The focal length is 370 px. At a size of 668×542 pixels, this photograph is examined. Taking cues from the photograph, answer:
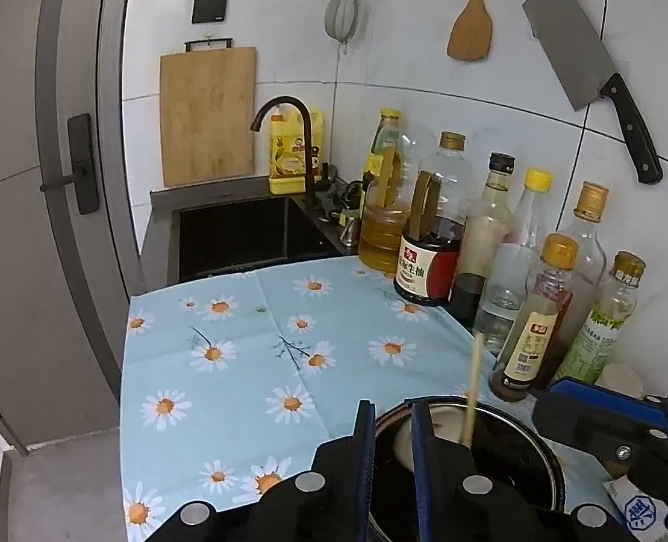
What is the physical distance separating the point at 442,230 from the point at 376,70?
19.11 inches

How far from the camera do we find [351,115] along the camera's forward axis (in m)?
0.922

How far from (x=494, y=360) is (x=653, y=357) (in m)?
0.211

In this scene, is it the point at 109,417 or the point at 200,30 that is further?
the point at 109,417

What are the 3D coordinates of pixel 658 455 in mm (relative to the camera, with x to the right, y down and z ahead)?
(100, 55, 72)

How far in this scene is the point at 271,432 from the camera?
0.350m

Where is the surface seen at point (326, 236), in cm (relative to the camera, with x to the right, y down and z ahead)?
(-1.6, -7.1, 77.3)

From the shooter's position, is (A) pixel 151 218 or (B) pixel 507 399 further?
(A) pixel 151 218

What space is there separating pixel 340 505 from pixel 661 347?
1.309ft

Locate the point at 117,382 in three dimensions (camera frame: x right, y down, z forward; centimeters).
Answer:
(-82.6, 37.7, 117.9)

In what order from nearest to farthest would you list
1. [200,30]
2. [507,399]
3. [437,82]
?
[507,399]
[437,82]
[200,30]

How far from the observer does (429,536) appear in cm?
6.1

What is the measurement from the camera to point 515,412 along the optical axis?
0.366 metres

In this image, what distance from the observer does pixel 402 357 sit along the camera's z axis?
1.492 feet

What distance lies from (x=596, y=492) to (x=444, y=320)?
323mm

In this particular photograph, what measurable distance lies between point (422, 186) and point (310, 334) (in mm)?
249

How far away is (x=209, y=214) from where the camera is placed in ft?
3.106

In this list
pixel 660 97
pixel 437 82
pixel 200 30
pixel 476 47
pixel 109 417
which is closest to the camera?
pixel 660 97

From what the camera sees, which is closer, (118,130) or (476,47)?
(476,47)

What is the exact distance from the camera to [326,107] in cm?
102.2

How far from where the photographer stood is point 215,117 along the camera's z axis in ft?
2.966

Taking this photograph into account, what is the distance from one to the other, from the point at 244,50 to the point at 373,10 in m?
0.339

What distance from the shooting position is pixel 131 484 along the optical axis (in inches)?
11.03
